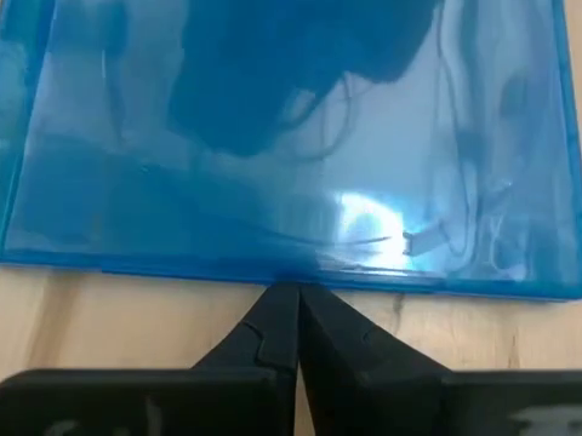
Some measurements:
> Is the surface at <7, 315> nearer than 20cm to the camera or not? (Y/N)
Y
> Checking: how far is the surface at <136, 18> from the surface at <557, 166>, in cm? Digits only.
14.6
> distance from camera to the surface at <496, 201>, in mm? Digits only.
126
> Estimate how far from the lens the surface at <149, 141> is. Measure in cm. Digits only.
11.8
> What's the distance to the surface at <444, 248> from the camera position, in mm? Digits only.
119
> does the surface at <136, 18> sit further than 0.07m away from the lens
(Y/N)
Y
